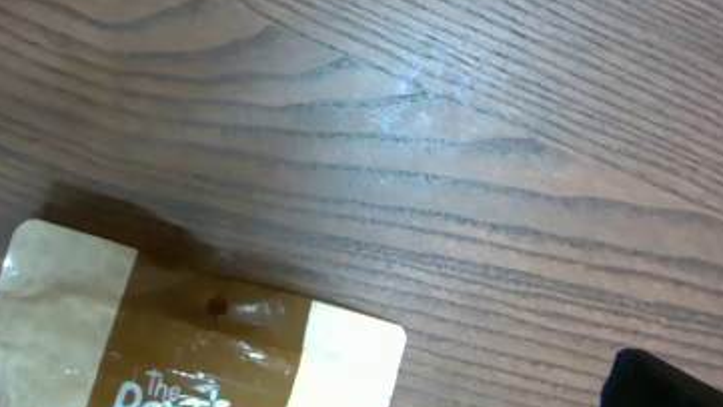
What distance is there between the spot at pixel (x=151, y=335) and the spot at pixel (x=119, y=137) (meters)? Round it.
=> They're about 0.08m apart.
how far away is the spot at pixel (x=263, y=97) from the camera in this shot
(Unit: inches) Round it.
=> The camera is 10in from the spot at pixel (x=263, y=97).
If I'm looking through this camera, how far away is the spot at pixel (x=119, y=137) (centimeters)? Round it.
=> 24cm, roughly.
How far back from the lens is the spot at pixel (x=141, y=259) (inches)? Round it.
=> The spot at pixel (x=141, y=259) sits about 9in away.
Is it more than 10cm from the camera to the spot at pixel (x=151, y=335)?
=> yep
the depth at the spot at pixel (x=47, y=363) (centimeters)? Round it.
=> Estimated at 22cm.
